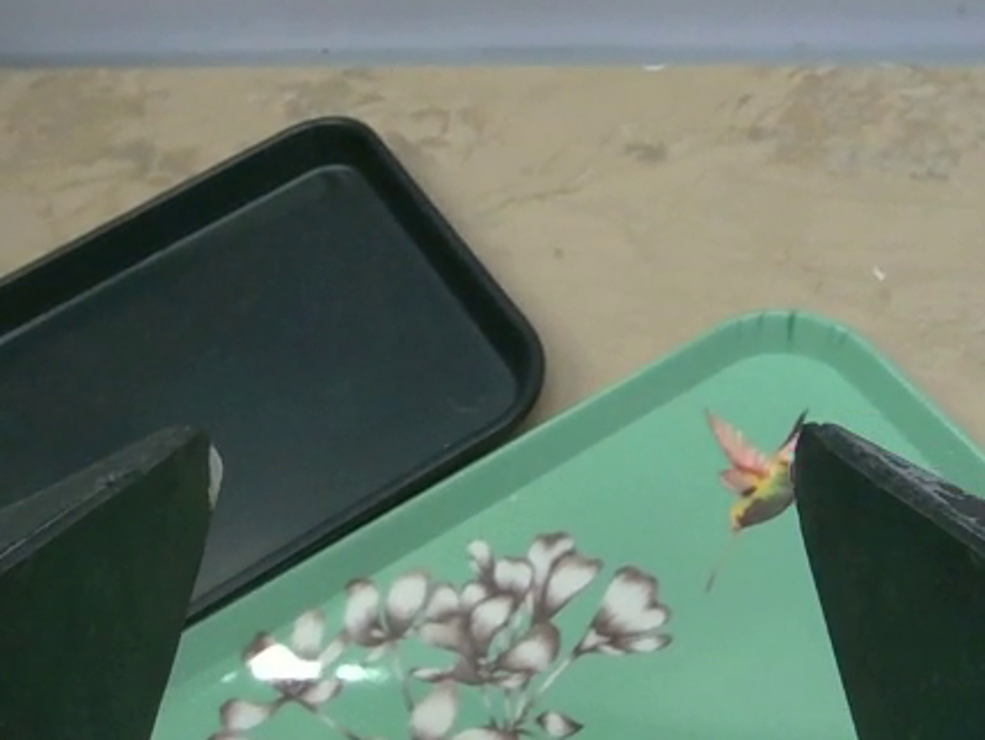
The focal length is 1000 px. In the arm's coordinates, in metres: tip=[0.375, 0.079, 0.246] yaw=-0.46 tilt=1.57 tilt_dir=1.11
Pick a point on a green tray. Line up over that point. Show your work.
Green tray: at (498, 644)
Spot straight below the gripper: below the image
Error right in the image ~ -0.052 m
Error up in the image ~ 0.069 m
Image right, in the arm's axes = (cos(yaw), sin(yaw)) = (cos(-0.46), sin(-0.46)) = (0.896, -0.444)
Image up, in the arm's axes = (-sin(yaw), cos(yaw)) = (0.444, 0.896)
Move = error right * image right + error up * image up = -0.052 * (0.896, -0.444) + 0.069 * (0.444, 0.896) = (-0.016, 0.085) m
Target = tip + move = (0.375, 0.079) + (-0.016, 0.085) = (0.359, 0.164) m
Distance to move = sqrt((-0.016)**2 + 0.085**2) = 0.086 m
Lined up before moving (within 0.02 m)? 0.086 >= 0.02, so no
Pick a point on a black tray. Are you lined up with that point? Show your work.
Black tray: at (282, 312)
Spot straight below the gripper: below the image
Error right in the image ~ -0.159 m
Error up in the image ~ 0.244 m
Image right, in the arm's axes = (cos(yaw), sin(yaw)) = (cos(-0.46), sin(-0.46)) = (0.896, -0.444)
Image up, in the arm's axes = (-sin(yaw), cos(yaw)) = (0.444, 0.896)
Move = error right * image right + error up * image up = -0.159 * (0.896, -0.444) + 0.244 * (0.444, 0.896) = (-0.034, 0.289) m
Target = tip + move = (0.375, 0.079) + (-0.034, 0.289) = (0.341, 0.368) m
Distance to move = sqrt((-0.034)**2 + 0.289**2) = 0.291 m
Lined up (within 0.02 m)? 0.291 >= 0.02, so no
